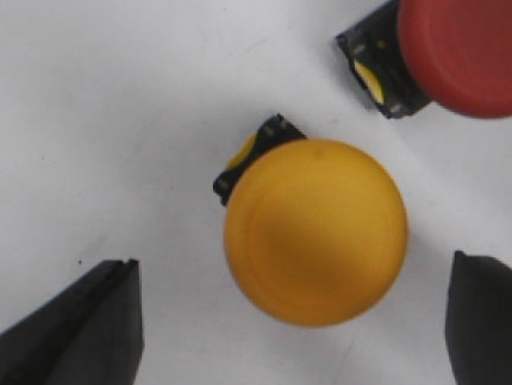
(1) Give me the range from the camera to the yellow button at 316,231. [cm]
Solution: 11.8 centimeters
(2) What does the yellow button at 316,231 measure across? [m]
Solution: 0.038 meters
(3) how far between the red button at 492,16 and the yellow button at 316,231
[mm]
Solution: 56 millimeters
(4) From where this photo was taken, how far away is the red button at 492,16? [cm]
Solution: 11.8 centimeters
